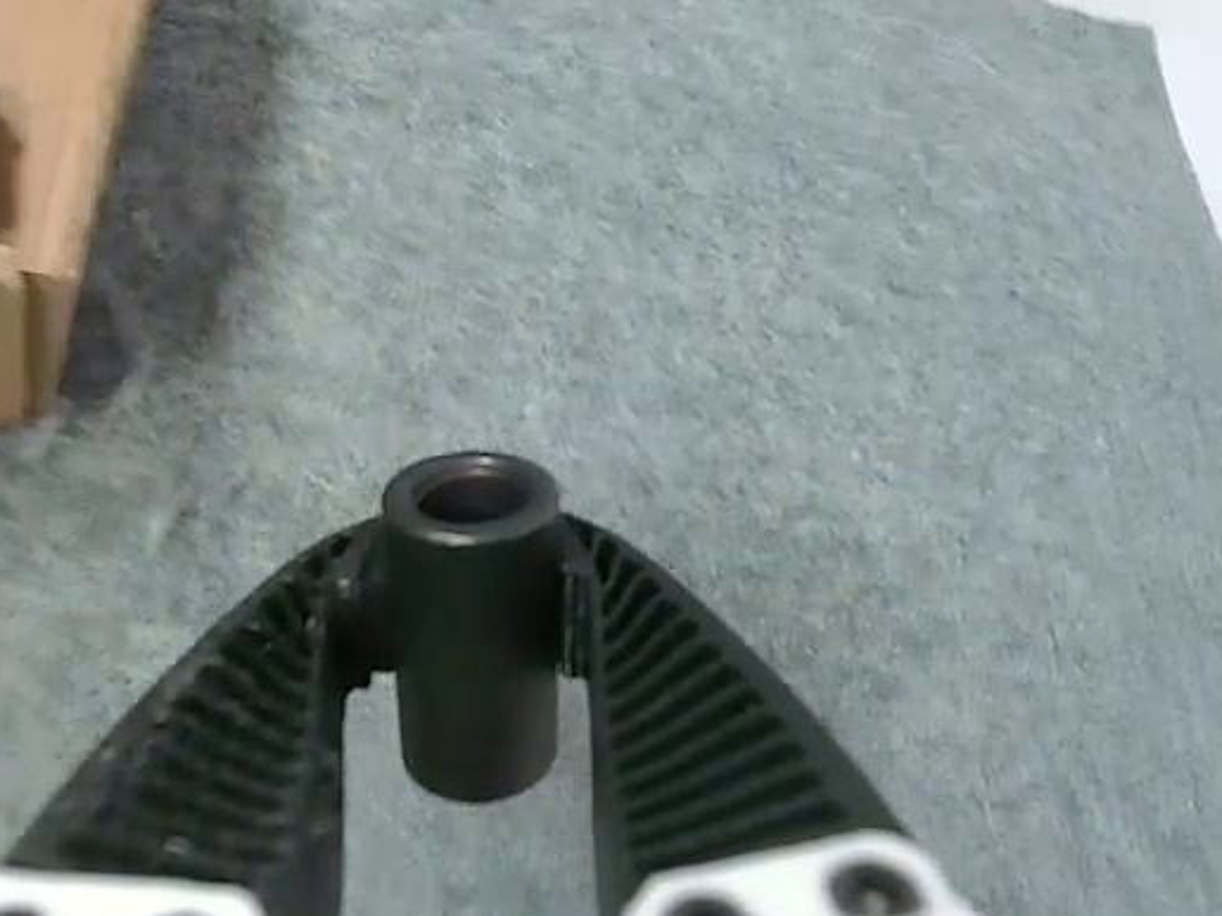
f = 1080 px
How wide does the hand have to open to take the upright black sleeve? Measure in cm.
2.3 cm

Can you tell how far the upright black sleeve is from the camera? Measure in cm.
12.0 cm

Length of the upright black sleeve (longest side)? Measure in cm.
4.2 cm

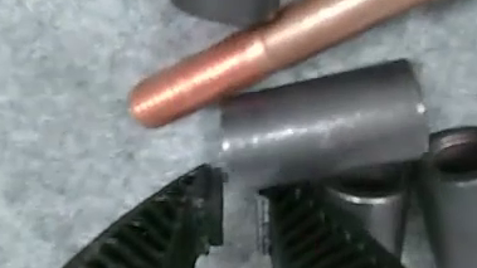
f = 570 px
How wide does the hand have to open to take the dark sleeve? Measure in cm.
1.7 cm

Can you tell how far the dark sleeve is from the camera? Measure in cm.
9.7 cm

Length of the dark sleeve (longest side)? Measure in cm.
3.5 cm

